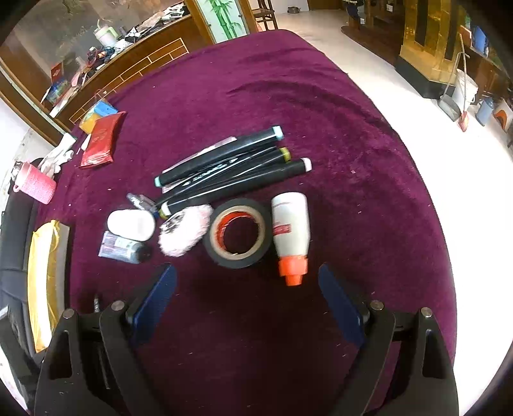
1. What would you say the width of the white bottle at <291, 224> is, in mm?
27 mm.
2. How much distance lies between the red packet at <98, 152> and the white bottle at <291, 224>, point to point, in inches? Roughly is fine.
15 in.
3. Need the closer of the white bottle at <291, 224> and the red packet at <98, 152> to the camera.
The white bottle.
